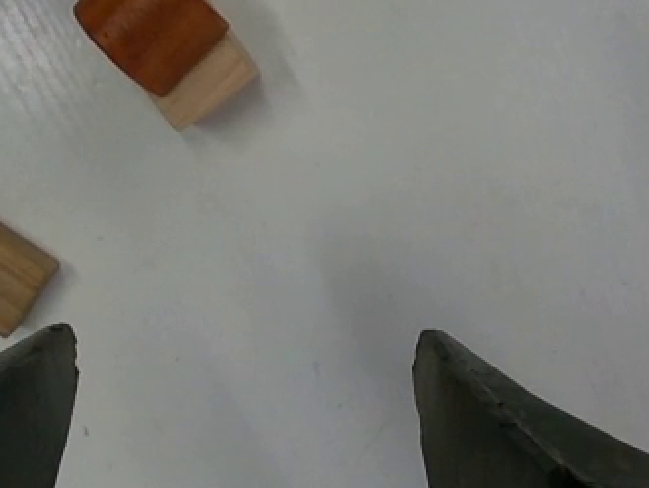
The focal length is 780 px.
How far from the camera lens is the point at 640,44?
0.258 m

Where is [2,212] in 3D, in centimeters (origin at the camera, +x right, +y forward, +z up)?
(-11.3, 26.5, 1.1)

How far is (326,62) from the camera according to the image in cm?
25.7

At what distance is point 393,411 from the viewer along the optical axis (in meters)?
0.286

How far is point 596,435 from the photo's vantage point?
9.5cm

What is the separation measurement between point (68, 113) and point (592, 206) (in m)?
0.181

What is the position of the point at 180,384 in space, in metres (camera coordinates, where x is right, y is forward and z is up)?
(-0.053, 0.282, -0.051)

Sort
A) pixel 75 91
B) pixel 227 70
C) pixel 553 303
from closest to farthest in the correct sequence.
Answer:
pixel 227 70, pixel 75 91, pixel 553 303

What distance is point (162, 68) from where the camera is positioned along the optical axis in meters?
0.216

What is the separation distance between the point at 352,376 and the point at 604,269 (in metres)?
0.096

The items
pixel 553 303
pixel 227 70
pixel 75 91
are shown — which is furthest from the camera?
pixel 553 303

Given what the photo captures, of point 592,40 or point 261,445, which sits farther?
point 261,445

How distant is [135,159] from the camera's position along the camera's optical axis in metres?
0.262

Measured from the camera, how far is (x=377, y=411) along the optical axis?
28.6 centimetres

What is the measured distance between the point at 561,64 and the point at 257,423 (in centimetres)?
16.4

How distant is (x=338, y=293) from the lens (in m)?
0.275

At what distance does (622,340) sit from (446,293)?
0.214 ft

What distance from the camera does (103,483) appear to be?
0.953ft

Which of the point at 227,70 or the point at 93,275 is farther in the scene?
the point at 93,275

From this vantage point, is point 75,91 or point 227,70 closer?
point 227,70

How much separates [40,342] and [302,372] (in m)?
0.160

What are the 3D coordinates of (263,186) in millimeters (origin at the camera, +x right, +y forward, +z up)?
(-21, 266, 20)
